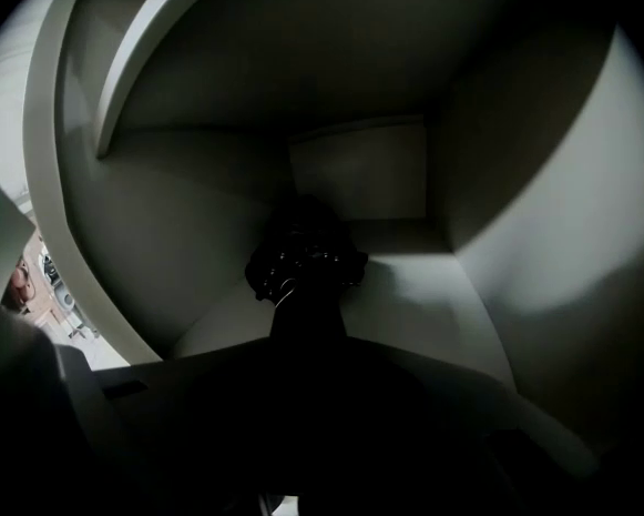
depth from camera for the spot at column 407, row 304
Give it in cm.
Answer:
Looks like 16.5 cm.
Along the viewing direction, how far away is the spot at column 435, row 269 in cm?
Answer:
Roughly 20.3 cm.
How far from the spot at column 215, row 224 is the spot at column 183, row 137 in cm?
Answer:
About 11.3 cm.
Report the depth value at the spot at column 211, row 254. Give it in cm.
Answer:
Estimated at 18.6 cm.
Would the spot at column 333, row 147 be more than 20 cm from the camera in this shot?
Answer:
yep
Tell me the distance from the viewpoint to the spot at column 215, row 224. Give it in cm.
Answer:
It's 18.8 cm away.
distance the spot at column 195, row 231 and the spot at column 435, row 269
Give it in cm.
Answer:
approx 30.4 cm
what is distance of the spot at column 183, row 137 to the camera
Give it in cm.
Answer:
12.5 cm from the camera.
